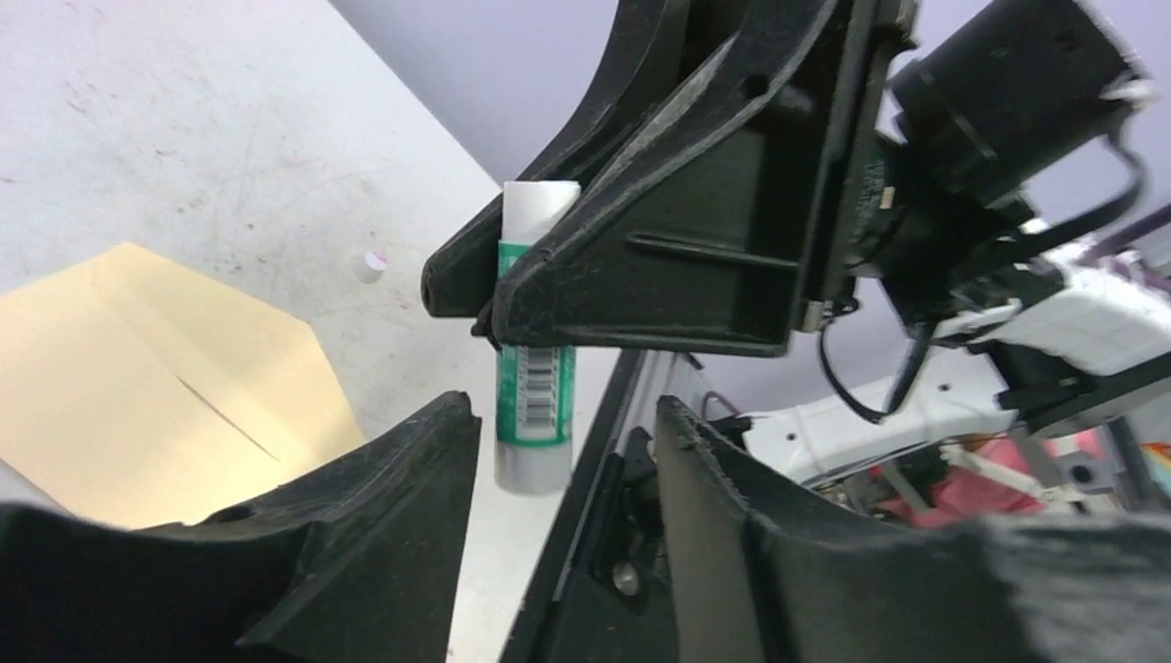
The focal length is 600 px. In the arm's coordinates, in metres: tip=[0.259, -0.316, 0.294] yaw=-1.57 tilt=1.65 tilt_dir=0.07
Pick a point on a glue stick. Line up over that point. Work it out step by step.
Glue stick: at (535, 369)
Where the gripper would land: (561, 406)
Offset right in the picture: about -0.014 m
Offset up in the picture: about -0.001 m
Picture right, in the arm's axes = (cos(yaw), sin(yaw)) = (cos(-1.57), sin(-1.57)) = (0.001, -1.000)
Picture up, in the arm's axes = (-sin(yaw), cos(yaw)) = (1.000, 0.001)
Move = offset right * picture right + offset up * picture up = -0.014 * (0.001, -1.000) + (-0.001) * (1.000, 0.001) = (-0.001, 0.014) m
Target = tip + move = (0.259, -0.316) + (-0.001, 0.014) = (0.258, -0.302) m
Distance to move = sqrt((-0.001)^2 + 0.014^2) = 0.014 m
Lined up already (within 0.02 m)? 0.014 < 0.02, so yes
